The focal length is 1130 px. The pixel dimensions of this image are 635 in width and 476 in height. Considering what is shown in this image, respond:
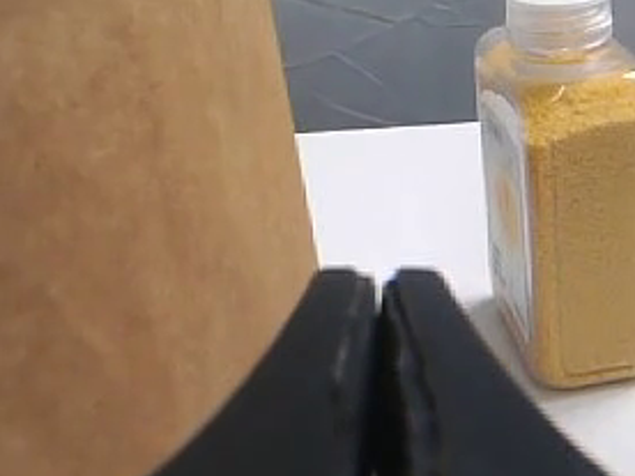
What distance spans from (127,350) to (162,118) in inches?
1.40

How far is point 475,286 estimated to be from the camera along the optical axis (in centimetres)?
55.0

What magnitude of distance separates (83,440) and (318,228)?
0.450m

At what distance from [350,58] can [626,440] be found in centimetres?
65.2

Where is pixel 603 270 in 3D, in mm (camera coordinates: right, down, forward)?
(113, 13, 448)

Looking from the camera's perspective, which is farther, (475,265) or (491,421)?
(475,265)

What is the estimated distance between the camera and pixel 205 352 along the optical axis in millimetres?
189

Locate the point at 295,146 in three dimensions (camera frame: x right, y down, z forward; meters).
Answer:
(-0.005, -0.019, 0.235)

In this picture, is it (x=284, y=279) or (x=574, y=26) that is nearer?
(x=284, y=279)

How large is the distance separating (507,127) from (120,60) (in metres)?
0.294

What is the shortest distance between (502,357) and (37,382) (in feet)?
1.176

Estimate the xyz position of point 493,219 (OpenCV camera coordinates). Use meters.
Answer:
(0.078, -0.008, 0.503)

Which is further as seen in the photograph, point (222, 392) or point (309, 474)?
point (222, 392)

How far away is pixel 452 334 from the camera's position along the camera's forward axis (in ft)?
0.332

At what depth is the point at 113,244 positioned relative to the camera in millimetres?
169

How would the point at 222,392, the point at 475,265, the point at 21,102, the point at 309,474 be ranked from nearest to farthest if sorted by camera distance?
the point at 309,474, the point at 21,102, the point at 222,392, the point at 475,265

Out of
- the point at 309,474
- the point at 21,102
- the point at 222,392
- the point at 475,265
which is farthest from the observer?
the point at 475,265

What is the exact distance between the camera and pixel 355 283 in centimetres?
11.3

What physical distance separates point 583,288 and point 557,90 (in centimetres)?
8.2

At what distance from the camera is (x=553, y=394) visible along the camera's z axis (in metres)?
0.472

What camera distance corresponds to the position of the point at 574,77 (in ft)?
1.374

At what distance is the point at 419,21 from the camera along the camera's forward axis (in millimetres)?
1011

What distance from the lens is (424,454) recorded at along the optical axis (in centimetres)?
8.3
